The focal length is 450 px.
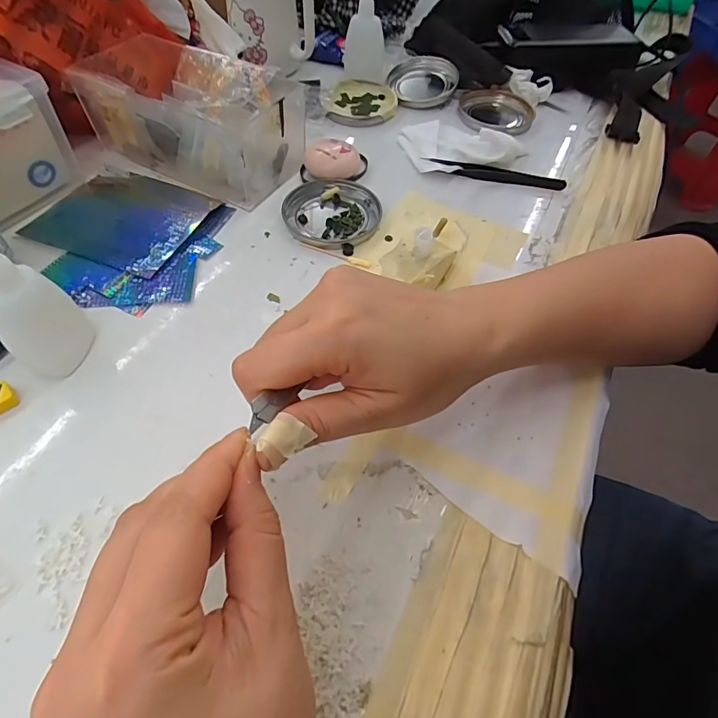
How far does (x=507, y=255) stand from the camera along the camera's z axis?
35.2 cm

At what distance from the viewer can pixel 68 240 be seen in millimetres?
330

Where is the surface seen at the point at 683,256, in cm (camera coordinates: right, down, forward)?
(19.7, -6.3, 27.2)

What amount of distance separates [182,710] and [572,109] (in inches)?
23.41

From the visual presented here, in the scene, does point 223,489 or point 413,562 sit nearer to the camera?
point 223,489

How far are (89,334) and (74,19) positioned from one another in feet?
0.88

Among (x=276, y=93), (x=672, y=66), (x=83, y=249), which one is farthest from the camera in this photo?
(x=672, y=66)

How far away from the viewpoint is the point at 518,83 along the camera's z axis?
0.48 m

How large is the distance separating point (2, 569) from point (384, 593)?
0.18m

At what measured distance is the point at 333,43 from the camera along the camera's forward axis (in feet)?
1.71

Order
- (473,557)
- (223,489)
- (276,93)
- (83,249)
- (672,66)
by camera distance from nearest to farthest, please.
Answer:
1. (223,489)
2. (473,557)
3. (83,249)
4. (276,93)
5. (672,66)

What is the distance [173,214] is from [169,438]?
7.41 inches

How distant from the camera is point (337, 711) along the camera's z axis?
194 mm

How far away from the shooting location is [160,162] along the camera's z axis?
0.38m

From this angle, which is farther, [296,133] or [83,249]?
[296,133]

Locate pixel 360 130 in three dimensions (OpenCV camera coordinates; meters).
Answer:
(0.002, -0.232, 0.443)

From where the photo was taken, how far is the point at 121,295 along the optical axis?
31.0 cm

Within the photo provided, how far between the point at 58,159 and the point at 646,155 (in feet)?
1.74

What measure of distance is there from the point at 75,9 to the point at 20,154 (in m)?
0.12

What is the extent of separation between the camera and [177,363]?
0.29 m

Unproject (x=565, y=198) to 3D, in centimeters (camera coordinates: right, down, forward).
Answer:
(18.5, -14.5, 39.8)

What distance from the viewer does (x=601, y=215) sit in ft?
1.23

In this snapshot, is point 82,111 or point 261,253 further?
point 82,111
